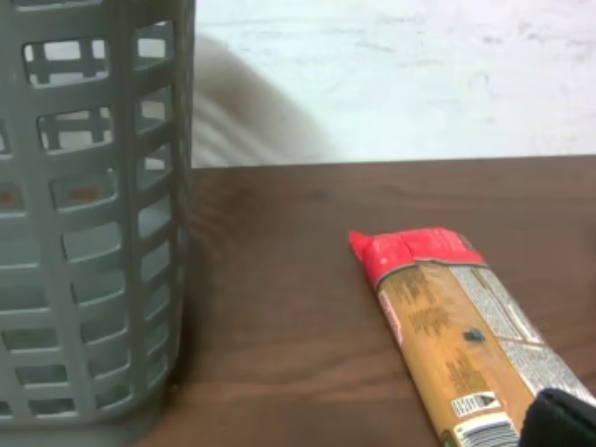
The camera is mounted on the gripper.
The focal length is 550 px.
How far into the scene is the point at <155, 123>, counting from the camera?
202 millimetres.
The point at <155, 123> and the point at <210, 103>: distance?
400 millimetres.
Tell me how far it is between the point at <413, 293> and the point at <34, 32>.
288 millimetres.
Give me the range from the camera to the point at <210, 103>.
589 millimetres.
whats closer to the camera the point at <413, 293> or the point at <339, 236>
The point at <413, 293>.
